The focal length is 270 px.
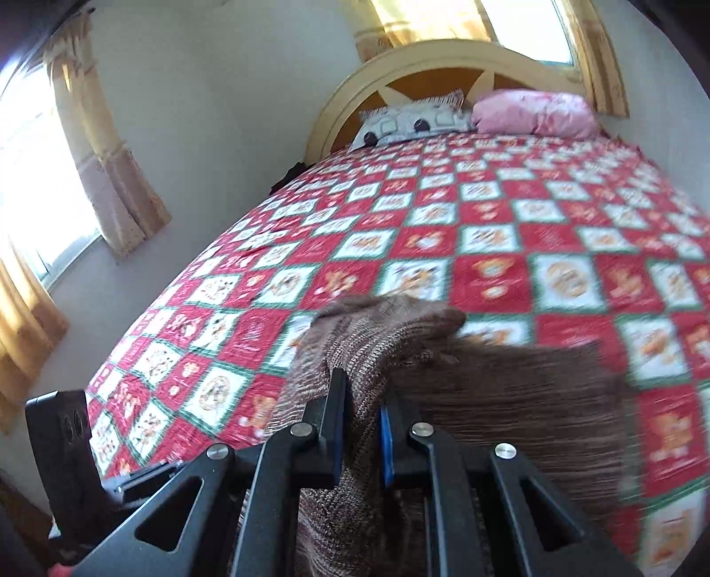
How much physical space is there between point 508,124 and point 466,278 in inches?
40.12

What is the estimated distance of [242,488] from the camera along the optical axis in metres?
0.06

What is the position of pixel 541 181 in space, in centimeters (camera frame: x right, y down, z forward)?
(41.7, -28.2, 47.5)

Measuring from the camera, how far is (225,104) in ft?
4.42

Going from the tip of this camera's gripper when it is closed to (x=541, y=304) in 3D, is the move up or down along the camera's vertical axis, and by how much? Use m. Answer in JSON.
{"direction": "up", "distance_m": 0.037}

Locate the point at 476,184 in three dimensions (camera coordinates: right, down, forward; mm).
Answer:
(267, -272, 537)

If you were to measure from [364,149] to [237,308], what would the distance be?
47.31 inches

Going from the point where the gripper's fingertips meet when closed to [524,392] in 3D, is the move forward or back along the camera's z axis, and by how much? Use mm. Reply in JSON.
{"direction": "forward", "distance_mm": 48}

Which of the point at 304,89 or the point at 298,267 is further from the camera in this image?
the point at 304,89

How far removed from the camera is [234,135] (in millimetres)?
1477

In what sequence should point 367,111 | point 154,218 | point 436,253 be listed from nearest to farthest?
point 436,253, point 154,218, point 367,111

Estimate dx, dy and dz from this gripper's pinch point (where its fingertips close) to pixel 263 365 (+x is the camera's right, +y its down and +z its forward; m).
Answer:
(-0.118, 0.038, 0.189)

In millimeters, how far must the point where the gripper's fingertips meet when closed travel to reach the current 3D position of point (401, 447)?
58

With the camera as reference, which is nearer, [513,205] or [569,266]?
[569,266]

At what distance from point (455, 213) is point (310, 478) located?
0.49m

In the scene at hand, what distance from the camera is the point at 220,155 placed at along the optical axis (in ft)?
4.62

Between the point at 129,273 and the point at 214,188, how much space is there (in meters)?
0.74

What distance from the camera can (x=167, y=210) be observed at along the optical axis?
1.15 m

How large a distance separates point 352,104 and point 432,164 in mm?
1005

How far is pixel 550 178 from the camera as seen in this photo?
47.9 cm

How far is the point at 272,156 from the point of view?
1.74m

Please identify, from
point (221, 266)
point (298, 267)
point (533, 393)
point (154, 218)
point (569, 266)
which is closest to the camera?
point (533, 393)

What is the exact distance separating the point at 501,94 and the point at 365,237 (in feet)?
3.92

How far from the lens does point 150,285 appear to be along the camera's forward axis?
1.11m

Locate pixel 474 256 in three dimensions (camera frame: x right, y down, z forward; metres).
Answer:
(0.159, -0.067, 0.349)

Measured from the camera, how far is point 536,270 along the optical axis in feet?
0.96

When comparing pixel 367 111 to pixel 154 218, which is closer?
pixel 154 218
